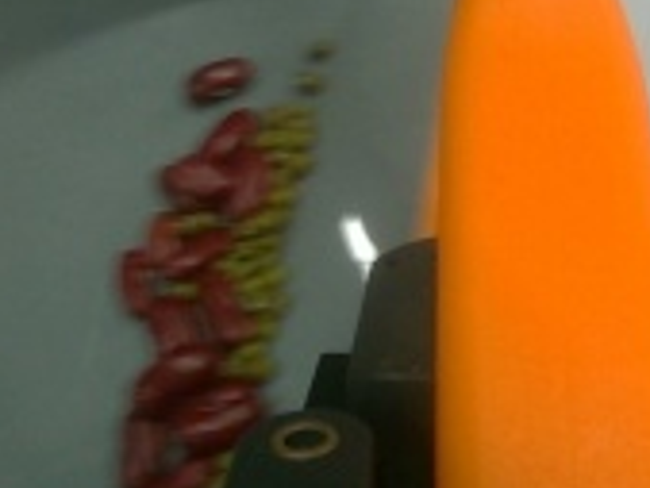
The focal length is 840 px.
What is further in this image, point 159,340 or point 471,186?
point 159,340

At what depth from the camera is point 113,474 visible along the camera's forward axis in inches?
5.93

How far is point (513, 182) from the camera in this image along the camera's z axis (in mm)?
83

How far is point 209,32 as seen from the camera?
199 millimetres

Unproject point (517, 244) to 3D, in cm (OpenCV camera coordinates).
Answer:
(1.9, 0.0, 7.9)

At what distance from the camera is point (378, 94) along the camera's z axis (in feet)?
0.585

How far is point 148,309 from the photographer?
16.5 centimetres

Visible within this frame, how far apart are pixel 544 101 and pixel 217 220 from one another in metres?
0.096

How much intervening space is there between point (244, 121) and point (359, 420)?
11.3 centimetres

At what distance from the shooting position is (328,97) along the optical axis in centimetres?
18.1

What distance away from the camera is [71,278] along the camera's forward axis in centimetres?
17.4

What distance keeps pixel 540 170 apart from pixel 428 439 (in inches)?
1.14

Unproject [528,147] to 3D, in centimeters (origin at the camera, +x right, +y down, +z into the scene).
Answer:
(2.1, -1.0, 8.4)

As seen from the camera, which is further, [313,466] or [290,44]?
[290,44]

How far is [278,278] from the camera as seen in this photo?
16.2 centimetres

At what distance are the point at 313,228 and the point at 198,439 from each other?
0.045 m

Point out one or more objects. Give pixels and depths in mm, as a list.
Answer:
- beans [201,301]: 163 mm

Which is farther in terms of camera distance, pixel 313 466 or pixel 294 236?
pixel 294 236
